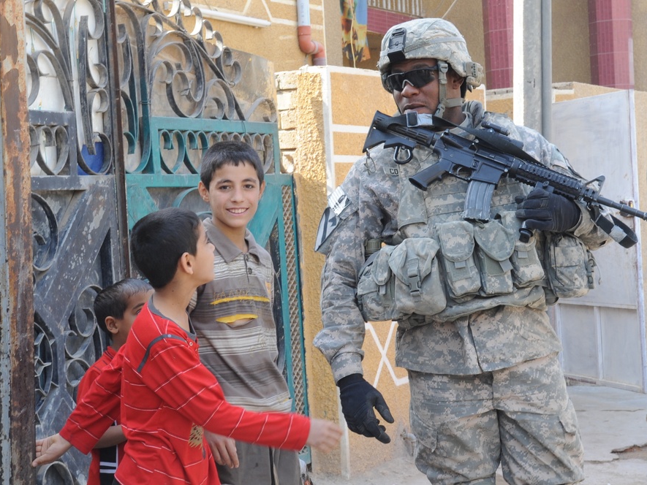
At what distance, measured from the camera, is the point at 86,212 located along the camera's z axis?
6232mm

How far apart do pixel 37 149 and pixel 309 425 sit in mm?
2041

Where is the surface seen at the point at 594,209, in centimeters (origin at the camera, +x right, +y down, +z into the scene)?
(84, -10, 542)

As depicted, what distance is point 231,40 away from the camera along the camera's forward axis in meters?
12.7

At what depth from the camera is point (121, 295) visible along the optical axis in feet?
18.2

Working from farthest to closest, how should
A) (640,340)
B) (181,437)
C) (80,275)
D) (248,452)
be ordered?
(640,340)
(80,275)
(248,452)
(181,437)

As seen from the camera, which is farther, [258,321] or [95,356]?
[95,356]

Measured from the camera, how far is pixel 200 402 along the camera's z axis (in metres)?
4.23

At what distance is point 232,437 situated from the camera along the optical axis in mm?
4295

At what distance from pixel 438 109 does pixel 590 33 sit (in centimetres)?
1906

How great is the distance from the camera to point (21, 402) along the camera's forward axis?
4.10 meters

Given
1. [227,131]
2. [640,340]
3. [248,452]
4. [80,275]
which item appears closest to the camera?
[248,452]

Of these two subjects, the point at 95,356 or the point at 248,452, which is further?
the point at 95,356

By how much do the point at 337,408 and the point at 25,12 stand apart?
3681 millimetres

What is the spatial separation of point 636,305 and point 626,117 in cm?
135

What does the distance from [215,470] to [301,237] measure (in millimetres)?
4419

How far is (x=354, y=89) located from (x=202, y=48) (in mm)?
1739

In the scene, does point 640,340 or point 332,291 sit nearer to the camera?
point 332,291

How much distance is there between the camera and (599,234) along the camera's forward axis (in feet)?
18.1

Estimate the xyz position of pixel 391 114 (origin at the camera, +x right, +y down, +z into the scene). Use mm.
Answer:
(379, -715, 9808)

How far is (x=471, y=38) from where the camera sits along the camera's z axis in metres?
24.7

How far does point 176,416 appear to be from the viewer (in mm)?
4403

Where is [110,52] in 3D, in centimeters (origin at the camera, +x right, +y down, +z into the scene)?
(-79, -71, 656)
